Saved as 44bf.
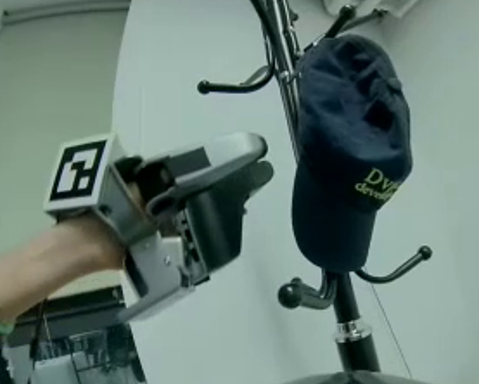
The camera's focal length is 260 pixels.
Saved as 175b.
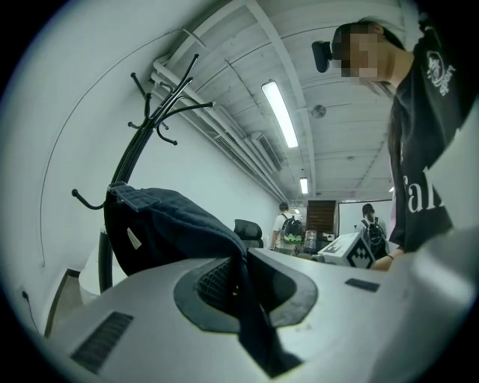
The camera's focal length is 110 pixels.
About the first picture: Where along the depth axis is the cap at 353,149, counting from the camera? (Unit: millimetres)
232
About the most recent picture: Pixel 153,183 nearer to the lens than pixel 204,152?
Yes.
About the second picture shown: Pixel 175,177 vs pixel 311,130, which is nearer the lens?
pixel 175,177
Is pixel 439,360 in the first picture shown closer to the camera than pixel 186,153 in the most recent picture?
Yes.
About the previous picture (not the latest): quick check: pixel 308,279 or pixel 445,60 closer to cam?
pixel 308,279
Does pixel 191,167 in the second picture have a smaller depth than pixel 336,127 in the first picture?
No.
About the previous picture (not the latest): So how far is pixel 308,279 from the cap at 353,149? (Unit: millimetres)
743
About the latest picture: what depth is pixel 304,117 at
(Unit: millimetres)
1379
